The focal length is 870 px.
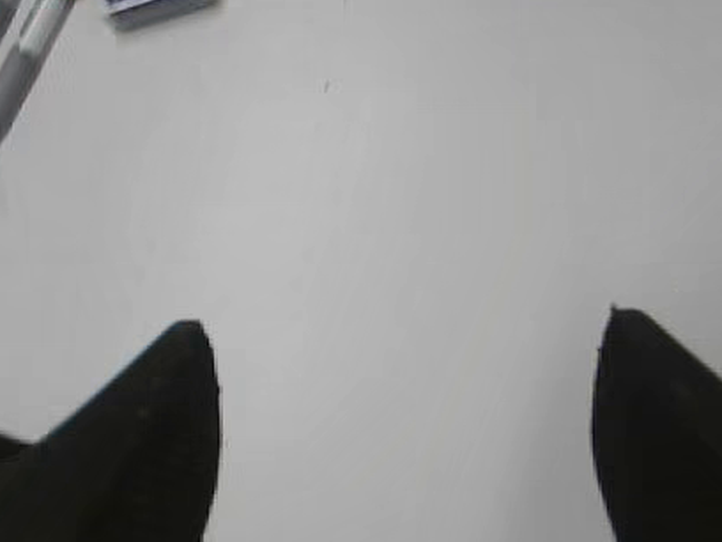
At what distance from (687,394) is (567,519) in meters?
0.260

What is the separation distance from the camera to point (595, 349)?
34.5cm

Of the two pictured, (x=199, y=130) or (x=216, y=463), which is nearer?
(x=216, y=463)

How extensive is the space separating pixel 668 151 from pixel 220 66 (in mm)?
196

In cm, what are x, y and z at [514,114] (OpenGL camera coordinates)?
(6.5, 6.7, -36.3)

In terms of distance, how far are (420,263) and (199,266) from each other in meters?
0.092

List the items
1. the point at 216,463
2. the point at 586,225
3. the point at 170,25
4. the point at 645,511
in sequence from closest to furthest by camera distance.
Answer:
the point at 645,511 → the point at 216,463 → the point at 586,225 → the point at 170,25

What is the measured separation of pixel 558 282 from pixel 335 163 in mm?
106

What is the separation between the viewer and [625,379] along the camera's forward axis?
0.347 feet

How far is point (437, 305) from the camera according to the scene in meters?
0.354

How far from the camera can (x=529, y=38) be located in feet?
1.206

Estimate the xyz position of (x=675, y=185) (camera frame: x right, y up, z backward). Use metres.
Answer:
(0.130, 0.035, -0.351)

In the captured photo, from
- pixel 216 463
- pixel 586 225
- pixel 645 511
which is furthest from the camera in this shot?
pixel 586 225

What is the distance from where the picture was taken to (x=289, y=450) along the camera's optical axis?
1.155 ft

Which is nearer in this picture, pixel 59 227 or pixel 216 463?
pixel 216 463

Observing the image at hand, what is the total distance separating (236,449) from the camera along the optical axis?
35.5cm

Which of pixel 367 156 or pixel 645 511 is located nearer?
pixel 645 511

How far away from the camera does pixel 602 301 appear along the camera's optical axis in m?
0.347

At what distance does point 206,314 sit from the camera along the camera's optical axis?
1.193ft

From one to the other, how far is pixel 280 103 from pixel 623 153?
0.148 m

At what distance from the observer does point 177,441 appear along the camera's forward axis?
0.104 meters

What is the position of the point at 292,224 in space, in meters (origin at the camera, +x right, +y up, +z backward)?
(-0.028, 0.020, -0.366)

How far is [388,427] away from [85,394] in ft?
0.403
